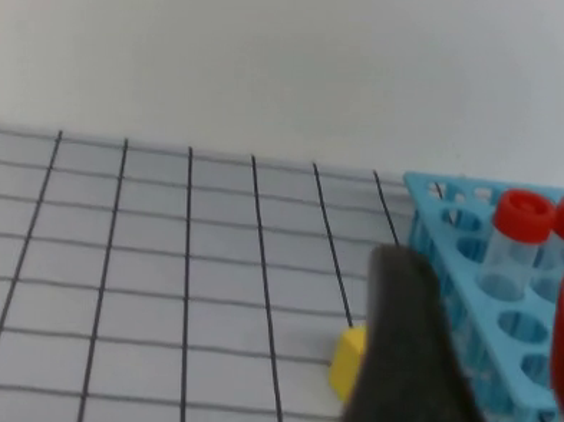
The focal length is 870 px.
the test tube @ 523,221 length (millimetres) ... 64
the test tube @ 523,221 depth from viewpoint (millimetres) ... 488
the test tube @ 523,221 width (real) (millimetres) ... 27
